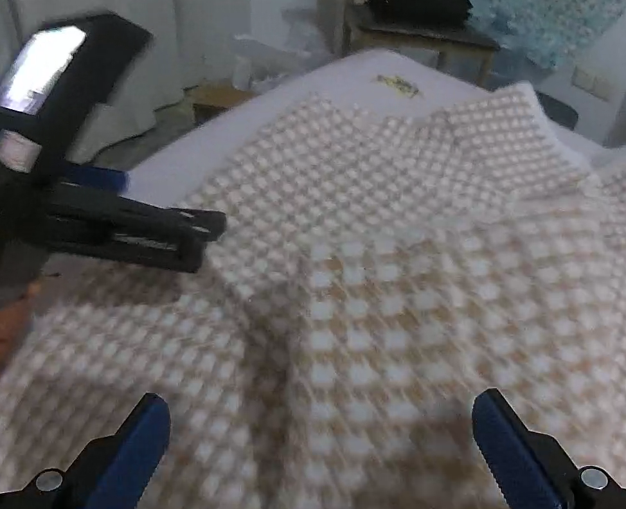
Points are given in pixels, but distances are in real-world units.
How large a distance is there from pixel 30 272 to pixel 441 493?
6.73 inches

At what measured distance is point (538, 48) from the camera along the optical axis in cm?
114.0

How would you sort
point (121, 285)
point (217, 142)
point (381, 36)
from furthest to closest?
point (381, 36)
point (217, 142)
point (121, 285)

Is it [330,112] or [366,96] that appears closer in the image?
[330,112]

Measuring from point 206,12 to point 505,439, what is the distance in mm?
1537

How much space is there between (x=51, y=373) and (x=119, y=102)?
3.951ft

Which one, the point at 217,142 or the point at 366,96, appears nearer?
the point at 217,142

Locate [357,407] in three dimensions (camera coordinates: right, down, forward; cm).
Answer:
(1.4, 4.9, 11.9)

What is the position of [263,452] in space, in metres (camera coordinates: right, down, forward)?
(-0.018, 0.071, 0.129)

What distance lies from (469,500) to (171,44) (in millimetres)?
1470

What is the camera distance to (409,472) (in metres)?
0.105

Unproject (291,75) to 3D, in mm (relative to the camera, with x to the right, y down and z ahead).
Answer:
(-72, -582, 1195)

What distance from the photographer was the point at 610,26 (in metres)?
0.941

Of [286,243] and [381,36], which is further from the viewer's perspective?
[381,36]

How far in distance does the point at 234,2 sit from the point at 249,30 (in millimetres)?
123

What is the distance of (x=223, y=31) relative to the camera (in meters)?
1.254

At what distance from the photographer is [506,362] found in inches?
4.47

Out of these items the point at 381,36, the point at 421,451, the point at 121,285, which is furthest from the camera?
the point at 381,36

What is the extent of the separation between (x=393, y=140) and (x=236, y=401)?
0.696ft

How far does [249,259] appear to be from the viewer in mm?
195

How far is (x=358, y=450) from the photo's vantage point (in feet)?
0.368

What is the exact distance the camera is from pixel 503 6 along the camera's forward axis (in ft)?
3.672

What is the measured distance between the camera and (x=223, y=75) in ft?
4.549
